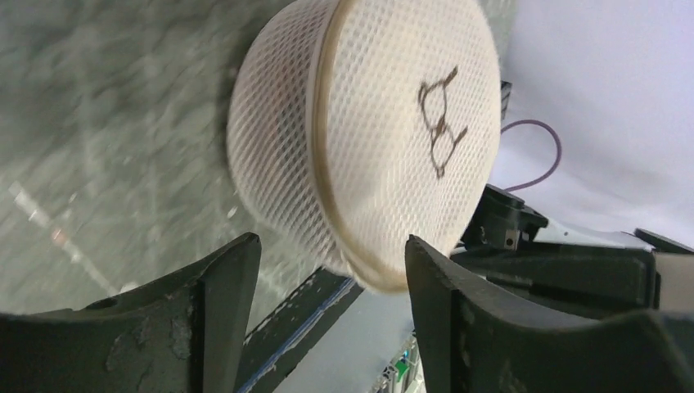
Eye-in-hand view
how far is the spot at column 504, row 295 from the spot at column 605, row 54 in real life Answer: 606 mm
Please tell me whether the spot at column 605, row 54 or the spot at column 538, row 206 is farther from the camera. Answer: the spot at column 538, row 206
the depth at the spot at column 327, row 359? Answer: 491 mm
The spot at column 528, row 24 or the spot at column 440, row 300, farther from camera? Answer: the spot at column 528, row 24
In three-dimensional space, how far apart are the spot at column 612, row 251 and the spot at column 327, row 359? Answer: 389 mm
410 mm: is the spot at column 612, row 251 farther than that from the camera? (yes/no) Answer: no
